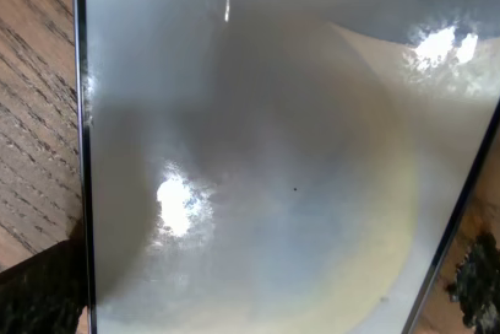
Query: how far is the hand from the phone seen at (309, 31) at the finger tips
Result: It measures 2.2 in.
